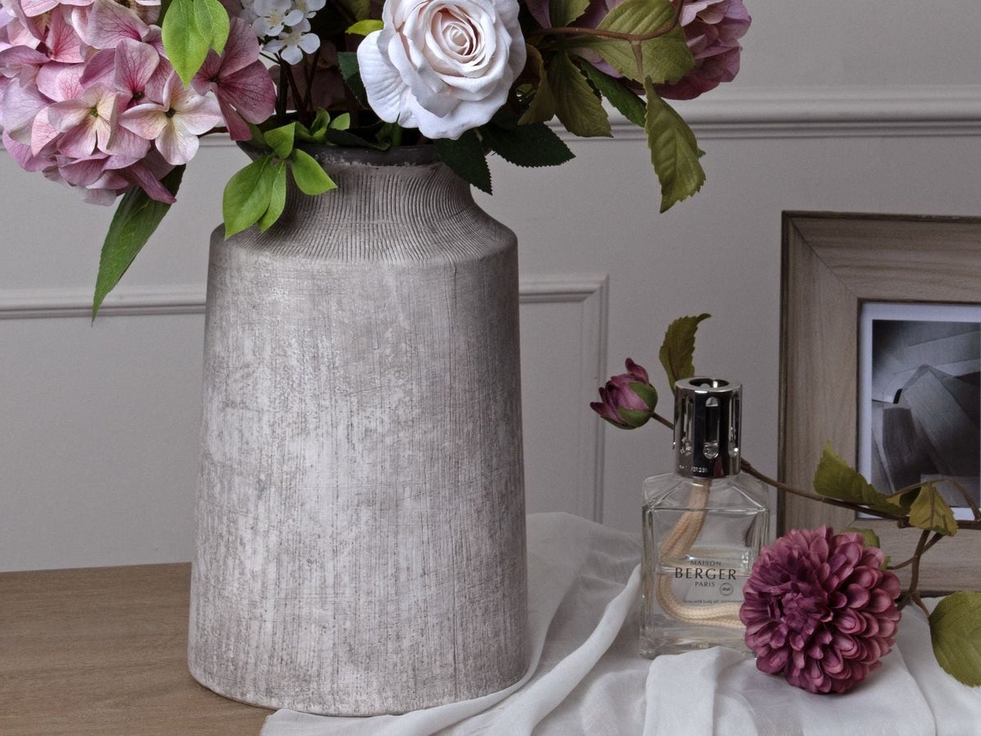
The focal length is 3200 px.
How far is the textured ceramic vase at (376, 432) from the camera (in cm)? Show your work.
Opposite edges: (358, 150), (355, 713)
True span ≈ 27.4 cm
Span in the image = √((358 - 355)² + (713 - 150)²) = 563 px
Depth = focal length · true span / span in the image = 3200 · 27.4 / 563 = 155.7 cm
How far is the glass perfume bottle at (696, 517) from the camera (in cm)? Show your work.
Opposite edges: (708, 378), (703, 649)
True span ≈ 13.8 cm
Span in the image = √((708 - 703)² + (649 - 378)²) = 271 px
Depth = focal length · true span / span in the image = 3200 · 13.8 / 271 = 163.0 cm
